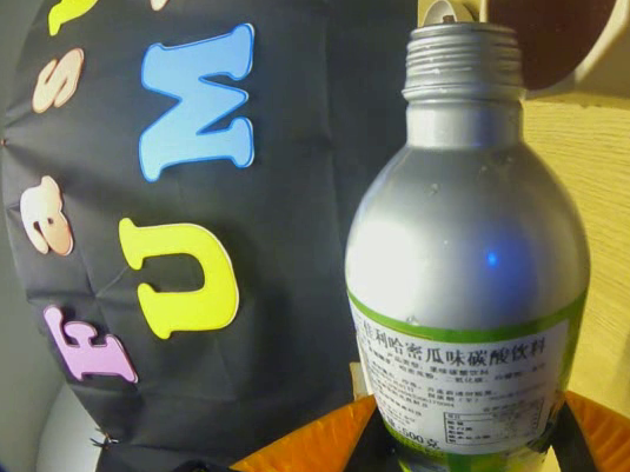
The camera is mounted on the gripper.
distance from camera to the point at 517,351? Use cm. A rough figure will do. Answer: 7 cm
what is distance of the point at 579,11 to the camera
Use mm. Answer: 108 mm
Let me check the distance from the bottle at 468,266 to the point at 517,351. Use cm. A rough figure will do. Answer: 3 cm
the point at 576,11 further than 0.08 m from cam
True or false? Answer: true
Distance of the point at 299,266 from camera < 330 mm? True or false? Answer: false
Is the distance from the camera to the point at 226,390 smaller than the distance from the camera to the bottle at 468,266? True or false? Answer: false
